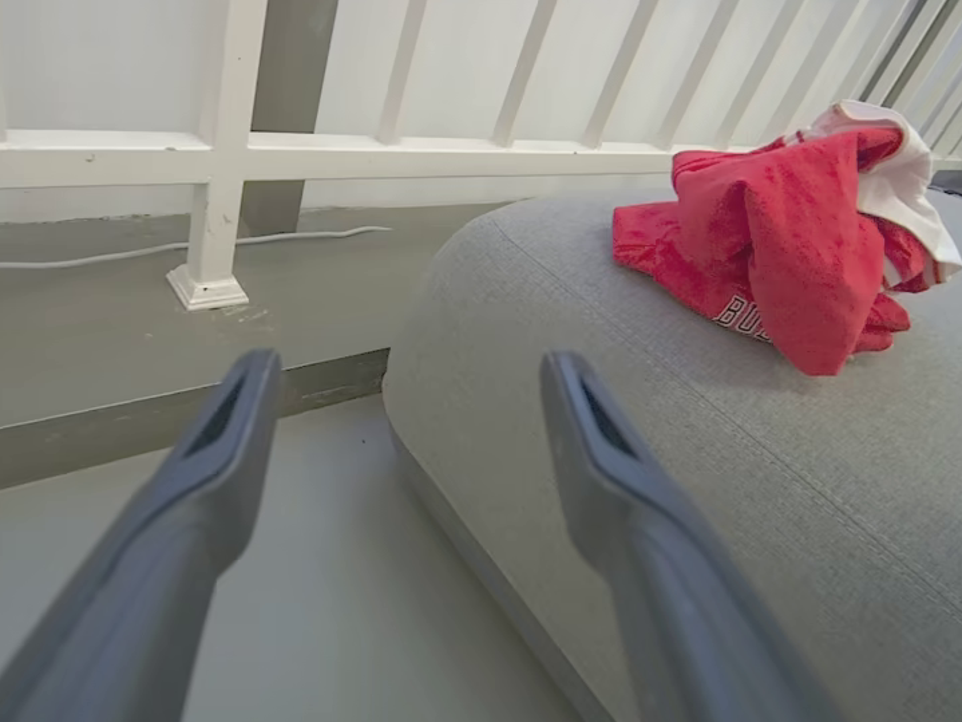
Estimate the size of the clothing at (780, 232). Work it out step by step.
True size ≈ 13.5 cm
Endpoints: (755, 150), (825, 374)
Apparent size = sqrt((825 - 755)^2 + (374 - 150)^2) = 235 px
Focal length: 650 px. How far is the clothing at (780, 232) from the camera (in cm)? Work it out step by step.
Distance from the camera = focal length * true size / apparent size = 650 * 13.5 / 235 = 37.3 cm
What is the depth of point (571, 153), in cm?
96.2
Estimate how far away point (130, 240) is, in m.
0.81
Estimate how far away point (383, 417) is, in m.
0.77
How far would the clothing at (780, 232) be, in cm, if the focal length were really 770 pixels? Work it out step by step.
Distance from the camera = focal length * true size / apparent size = 770 * 13.5 / 235 = 44.2 cm
